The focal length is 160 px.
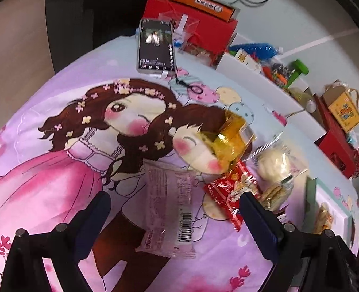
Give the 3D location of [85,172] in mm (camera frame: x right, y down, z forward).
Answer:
(-109, 31, 168)

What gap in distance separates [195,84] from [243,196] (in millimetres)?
257

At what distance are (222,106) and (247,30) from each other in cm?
49.6

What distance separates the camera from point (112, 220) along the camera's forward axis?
0.15 meters

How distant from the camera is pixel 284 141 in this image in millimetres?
313

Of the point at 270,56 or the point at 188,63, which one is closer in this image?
the point at 188,63

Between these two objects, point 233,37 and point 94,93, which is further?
point 233,37

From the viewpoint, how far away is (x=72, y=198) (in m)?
0.15

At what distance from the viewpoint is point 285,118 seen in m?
0.37

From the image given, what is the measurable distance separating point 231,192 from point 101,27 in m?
0.52

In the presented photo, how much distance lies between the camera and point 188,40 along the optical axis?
45.9 cm

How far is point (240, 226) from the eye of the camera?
17.1 cm

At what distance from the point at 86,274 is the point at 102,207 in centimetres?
11.2

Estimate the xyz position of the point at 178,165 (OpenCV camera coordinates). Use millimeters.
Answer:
(-1, 25, 208)

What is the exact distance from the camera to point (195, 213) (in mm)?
186

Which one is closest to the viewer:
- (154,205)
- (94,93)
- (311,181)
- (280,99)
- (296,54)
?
(154,205)

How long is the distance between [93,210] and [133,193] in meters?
0.10

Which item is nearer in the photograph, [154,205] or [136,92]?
[154,205]

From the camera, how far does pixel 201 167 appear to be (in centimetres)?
21.7

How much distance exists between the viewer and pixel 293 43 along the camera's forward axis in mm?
451

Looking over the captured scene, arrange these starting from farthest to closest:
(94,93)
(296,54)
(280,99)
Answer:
(296,54) > (280,99) > (94,93)

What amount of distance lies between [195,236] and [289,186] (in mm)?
146

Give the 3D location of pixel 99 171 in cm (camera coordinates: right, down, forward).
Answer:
(-9.3, 3.0, 17.5)
